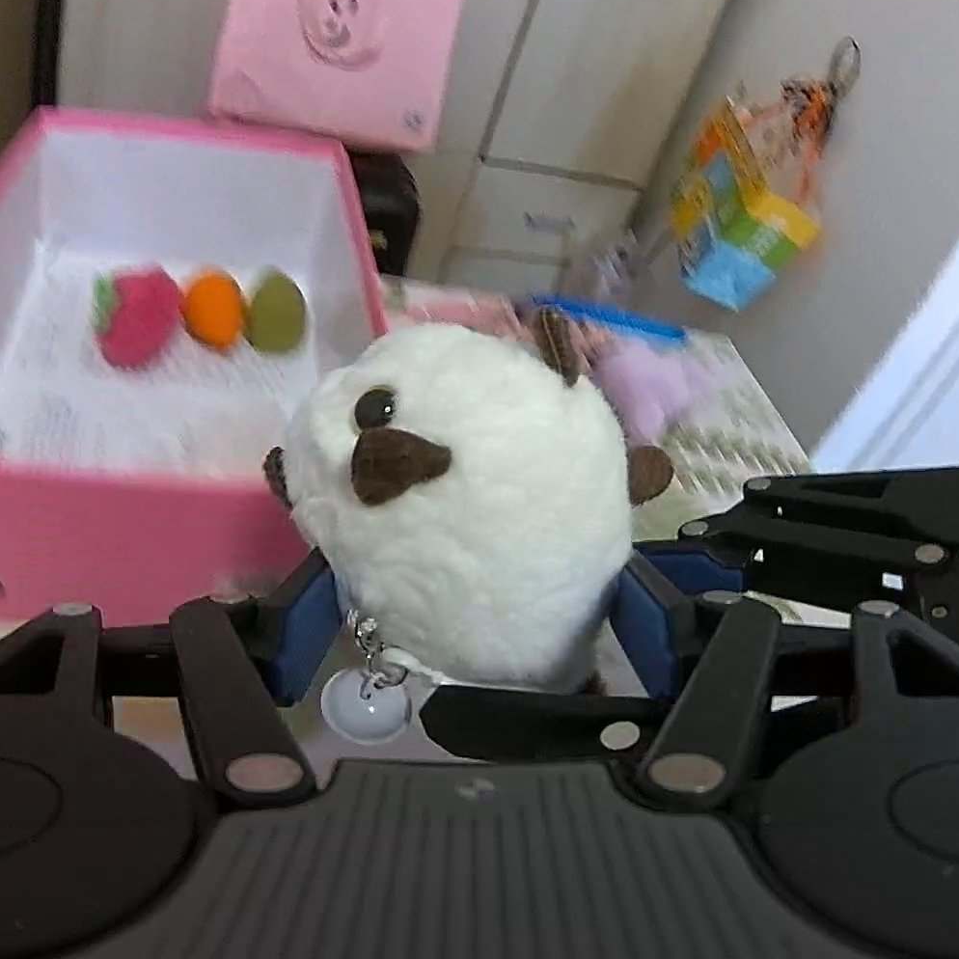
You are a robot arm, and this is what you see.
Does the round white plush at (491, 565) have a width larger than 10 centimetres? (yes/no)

no

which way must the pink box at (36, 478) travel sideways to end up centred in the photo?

right

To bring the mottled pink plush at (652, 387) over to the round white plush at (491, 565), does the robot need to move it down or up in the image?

down

